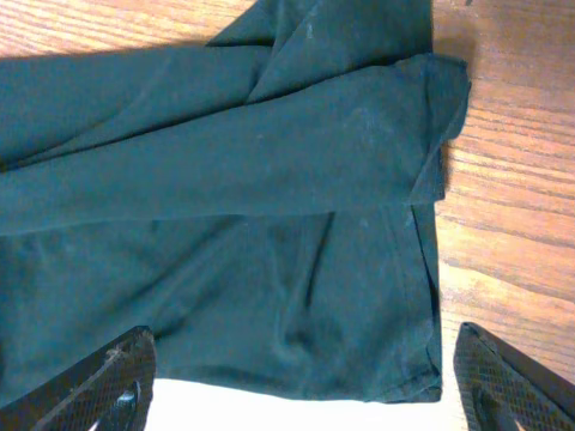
Measured left/right from the fingertips, the black fabric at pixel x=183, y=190 sits 3.2 in to the left.
Moving straight along its axis, the tool tip reaches the level of the black fabric after 6.9 in.
